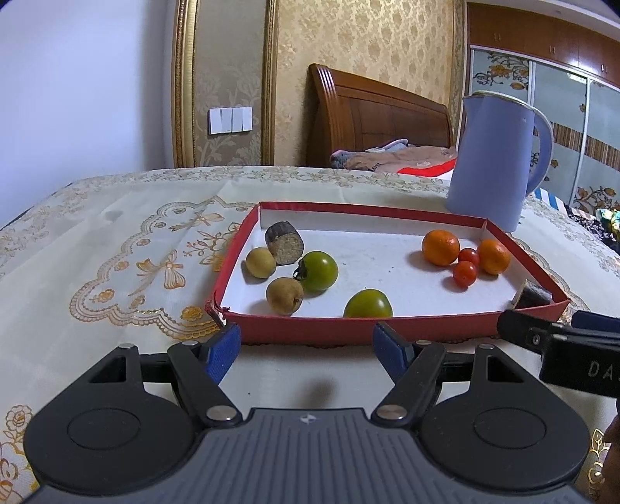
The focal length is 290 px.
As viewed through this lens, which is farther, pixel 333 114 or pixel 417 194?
pixel 333 114

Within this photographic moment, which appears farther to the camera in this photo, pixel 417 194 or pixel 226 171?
pixel 226 171

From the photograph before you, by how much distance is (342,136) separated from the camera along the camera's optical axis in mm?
1236

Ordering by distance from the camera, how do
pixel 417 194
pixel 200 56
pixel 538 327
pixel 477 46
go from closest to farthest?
pixel 538 327 < pixel 417 194 < pixel 200 56 < pixel 477 46

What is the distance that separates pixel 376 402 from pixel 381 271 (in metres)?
0.152

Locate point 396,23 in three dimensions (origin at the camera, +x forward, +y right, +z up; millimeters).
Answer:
(1385, 587, 1541)

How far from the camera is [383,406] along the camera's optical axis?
0.062m

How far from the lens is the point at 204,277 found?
26.3 cm

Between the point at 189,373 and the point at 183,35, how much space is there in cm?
97.6

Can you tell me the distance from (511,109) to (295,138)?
3.275 ft

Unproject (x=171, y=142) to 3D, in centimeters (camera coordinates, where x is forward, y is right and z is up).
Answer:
(81.4, -44.0, 37.1)

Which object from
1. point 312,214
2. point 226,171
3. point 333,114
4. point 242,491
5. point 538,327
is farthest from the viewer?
point 333,114

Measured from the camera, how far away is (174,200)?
0.445 meters

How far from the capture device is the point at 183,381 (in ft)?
0.232

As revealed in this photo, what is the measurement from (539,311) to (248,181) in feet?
1.666

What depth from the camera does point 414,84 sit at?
5.822ft

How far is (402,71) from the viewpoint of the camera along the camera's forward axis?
1.619m

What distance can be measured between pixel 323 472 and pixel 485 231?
0.406 m

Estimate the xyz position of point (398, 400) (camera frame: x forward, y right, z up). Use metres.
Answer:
(0.064, 0.023, -0.036)

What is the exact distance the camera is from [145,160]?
0.837 metres

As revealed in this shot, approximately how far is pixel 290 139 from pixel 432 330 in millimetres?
1161

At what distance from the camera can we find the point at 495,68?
2414 mm

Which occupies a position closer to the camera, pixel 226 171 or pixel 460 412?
pixel 460 412
